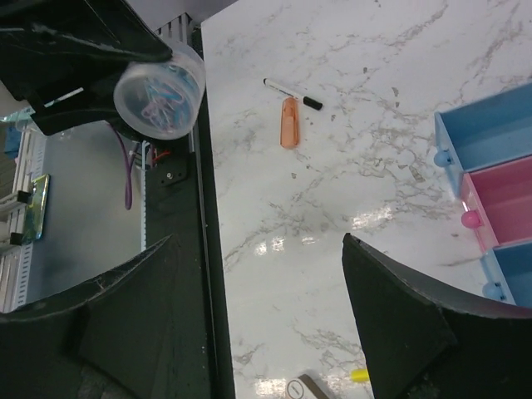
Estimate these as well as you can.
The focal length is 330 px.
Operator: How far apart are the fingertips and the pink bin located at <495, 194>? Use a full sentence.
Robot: The pink bin located at <495, 194> is located 13.2 inches from the end effector's fingertips.
